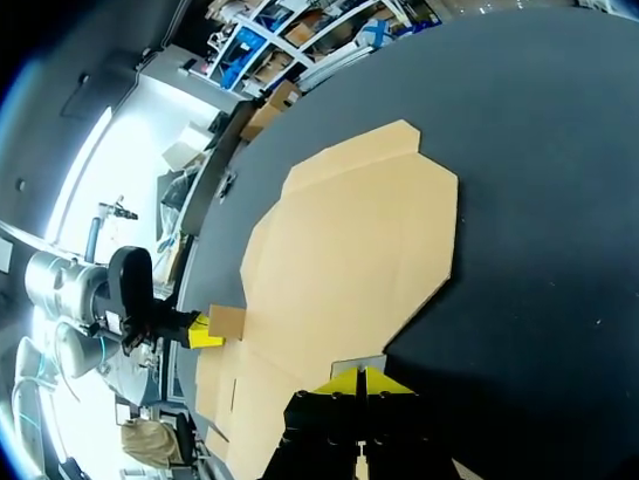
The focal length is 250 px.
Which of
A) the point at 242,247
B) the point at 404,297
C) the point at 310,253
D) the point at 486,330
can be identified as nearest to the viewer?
the point at 486,330

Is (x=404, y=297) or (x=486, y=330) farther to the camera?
(x=404, y=297)

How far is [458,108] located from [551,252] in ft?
0.440

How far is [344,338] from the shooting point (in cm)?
14.8

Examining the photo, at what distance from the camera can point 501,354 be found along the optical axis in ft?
0.252

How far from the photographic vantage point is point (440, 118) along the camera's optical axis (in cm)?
16.1

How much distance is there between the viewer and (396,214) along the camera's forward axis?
155 mm

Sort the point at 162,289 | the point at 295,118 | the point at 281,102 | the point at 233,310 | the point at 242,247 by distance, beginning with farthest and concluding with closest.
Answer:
the point at 281,102
the point at 162,289
the point at 295,118
the point at 242,247
the point at 233,310

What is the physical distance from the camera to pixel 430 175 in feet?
0.475

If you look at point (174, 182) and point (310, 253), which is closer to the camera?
point (310, 253)

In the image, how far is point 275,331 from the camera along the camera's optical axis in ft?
0.695

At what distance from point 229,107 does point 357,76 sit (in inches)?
136.48

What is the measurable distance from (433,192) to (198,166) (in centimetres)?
338.2

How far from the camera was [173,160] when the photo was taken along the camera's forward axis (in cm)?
277.8

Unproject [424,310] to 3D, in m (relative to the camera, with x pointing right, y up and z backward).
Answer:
(0.054, -0.036, -0.116)

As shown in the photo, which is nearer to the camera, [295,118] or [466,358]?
[466,358]

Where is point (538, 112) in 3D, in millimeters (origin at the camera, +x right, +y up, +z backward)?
(135, 93, -97)

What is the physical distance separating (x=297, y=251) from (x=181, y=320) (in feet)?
0.517

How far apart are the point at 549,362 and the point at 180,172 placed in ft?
11.392

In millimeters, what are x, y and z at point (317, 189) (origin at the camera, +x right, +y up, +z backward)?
(-3, 52, -248)

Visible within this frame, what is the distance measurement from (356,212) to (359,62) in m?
0.344

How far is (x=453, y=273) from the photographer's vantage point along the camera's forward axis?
11.2cm

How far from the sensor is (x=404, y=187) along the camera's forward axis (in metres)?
0.159
